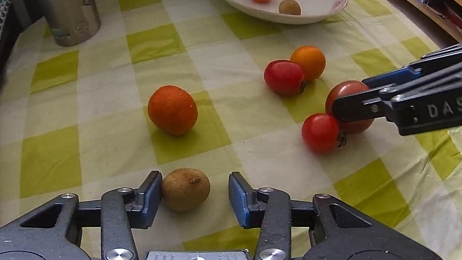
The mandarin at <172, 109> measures 3.6 cm across.
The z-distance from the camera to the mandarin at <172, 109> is 17.0 cm.
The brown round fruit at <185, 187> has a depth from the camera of 13.8 cm.
